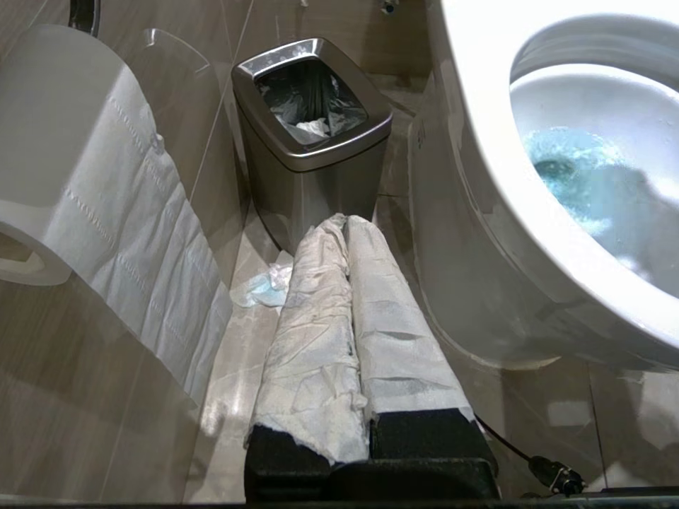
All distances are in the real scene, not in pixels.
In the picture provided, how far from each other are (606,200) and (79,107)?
659 mm

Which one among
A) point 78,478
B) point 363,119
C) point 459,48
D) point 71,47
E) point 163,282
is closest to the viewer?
point 71,47

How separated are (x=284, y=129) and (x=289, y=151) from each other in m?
0.049

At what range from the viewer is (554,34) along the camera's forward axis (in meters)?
0.577

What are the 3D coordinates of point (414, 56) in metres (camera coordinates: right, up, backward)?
(0.170, 0.456, -1.080)

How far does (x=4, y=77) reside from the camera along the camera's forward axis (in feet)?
0.619

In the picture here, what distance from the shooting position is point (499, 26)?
21.94 inches

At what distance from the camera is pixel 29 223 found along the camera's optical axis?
0.538 feet

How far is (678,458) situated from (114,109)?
87.8 cm

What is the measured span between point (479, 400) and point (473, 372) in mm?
45

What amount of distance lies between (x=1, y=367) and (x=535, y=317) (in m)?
0.483

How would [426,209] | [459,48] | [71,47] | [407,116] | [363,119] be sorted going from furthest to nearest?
[407,116] > [426,209] > [363,119] > [459,48] > [71,47]

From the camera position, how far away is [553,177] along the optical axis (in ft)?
2.332

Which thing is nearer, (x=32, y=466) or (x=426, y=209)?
(x=32, y=466)

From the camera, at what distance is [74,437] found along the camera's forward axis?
36.5 cm

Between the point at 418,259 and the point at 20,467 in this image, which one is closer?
the point at 20,467

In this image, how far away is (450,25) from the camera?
21.90 inches

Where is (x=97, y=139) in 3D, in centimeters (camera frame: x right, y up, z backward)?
(-11.0, 5.2, -20.0)

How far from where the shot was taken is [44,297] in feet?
1.011

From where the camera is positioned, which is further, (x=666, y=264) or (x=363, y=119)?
(x=363, y=119)

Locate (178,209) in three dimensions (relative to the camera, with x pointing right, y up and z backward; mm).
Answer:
(-105, 29, -293)

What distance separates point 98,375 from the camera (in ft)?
1.292

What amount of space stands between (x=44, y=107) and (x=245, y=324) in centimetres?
63.7
